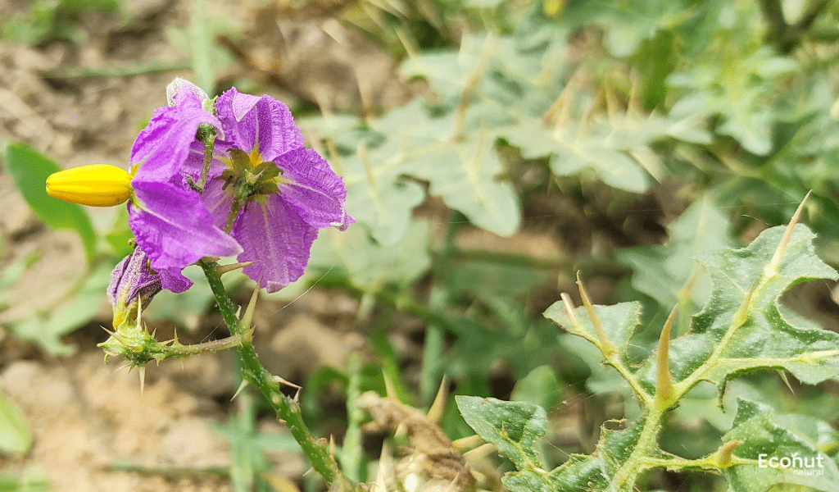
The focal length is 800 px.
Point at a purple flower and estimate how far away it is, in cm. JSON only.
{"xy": [169, 191], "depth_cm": 7.5}
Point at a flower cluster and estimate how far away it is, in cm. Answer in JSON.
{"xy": [225, 198], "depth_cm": 8.4}
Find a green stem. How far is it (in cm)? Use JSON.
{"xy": [274, 391], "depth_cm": 8.1}
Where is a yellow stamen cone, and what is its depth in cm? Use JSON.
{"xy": [91, 185], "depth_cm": 7.6}
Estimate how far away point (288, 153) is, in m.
0.08
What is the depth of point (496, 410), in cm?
8.8
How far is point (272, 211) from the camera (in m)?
0.09
